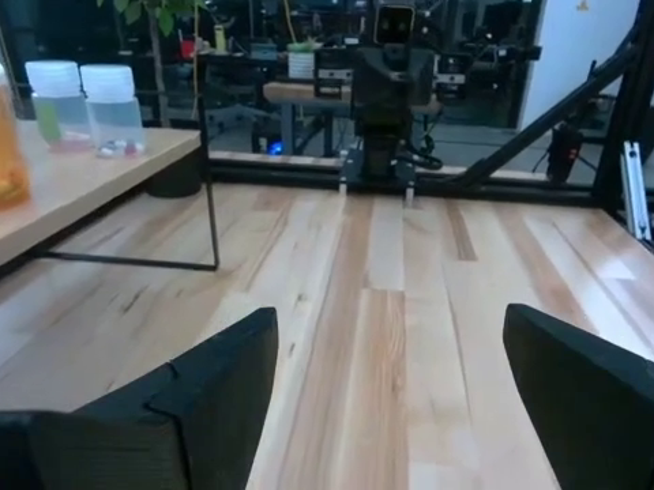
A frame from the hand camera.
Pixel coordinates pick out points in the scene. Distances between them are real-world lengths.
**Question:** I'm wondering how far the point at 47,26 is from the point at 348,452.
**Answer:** approximately 4.184 metres

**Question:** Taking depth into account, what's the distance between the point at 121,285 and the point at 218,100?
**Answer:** approximately 3.142 metres

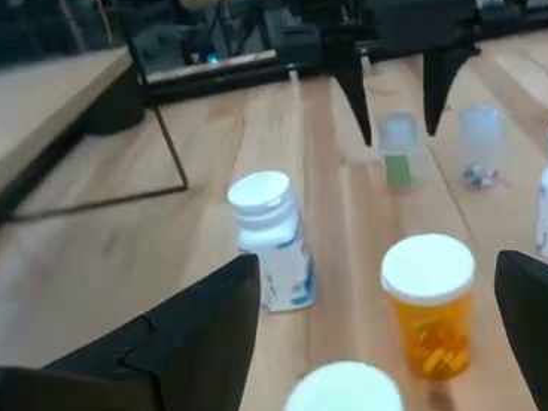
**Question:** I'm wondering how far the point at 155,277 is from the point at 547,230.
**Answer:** approximately 0.285 metres

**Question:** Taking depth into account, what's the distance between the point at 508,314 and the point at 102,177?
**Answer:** approximately 0.544 metres

